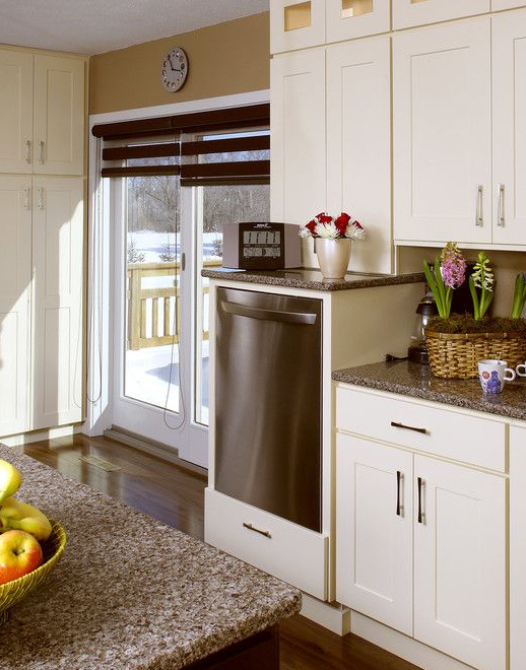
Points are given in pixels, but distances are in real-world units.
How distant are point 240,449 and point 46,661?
225cm

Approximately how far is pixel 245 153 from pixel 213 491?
1.78 metres

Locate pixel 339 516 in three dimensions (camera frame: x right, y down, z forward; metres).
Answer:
(0.27, 0.64, 3.01)

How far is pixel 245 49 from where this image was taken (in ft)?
14.0

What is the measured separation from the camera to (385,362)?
3.16 m

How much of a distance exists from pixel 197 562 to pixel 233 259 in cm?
207

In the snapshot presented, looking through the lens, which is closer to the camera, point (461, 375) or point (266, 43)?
point (461, 375)

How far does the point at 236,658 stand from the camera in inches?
50.5

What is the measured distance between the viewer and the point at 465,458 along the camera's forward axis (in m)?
2.55

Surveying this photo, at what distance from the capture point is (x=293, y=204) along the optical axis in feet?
11.7

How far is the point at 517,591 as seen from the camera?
7.94 ft

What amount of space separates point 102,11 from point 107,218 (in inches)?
60.0

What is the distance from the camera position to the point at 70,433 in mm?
5695

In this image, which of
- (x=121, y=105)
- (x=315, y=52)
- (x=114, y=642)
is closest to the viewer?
(x=114, y=642)

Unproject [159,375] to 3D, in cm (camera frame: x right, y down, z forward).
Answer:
(-63, 25, 528)

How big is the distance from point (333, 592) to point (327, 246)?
4.14ft

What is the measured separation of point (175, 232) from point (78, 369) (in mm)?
1205

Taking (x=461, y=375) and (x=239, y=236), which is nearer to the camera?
(x=461, y=375)

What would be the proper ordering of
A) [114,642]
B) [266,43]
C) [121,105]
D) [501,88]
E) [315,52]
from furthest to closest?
1. [121,105]
2. [266,43]
3. [315,52]
4. [501,88]
5. [114,642]

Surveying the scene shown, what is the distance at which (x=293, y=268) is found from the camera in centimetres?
356

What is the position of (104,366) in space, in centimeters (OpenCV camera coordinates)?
(-103, 21, 562)

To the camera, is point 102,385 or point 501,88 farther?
point 102,385

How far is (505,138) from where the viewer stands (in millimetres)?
2777
